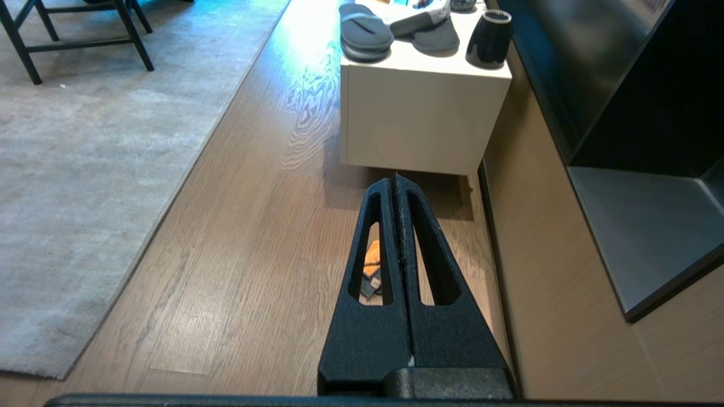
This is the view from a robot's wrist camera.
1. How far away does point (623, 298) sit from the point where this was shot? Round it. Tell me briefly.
I'd estimate 47 cm.
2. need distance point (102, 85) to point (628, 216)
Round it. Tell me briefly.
My estimate is 174 cm.
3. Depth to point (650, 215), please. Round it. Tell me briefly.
It's roughly 58 cm from the lens.
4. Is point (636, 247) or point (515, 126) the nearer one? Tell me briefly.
Going with point (636, 247).
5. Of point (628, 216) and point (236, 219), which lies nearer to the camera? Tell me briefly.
Should be point (628, 216).
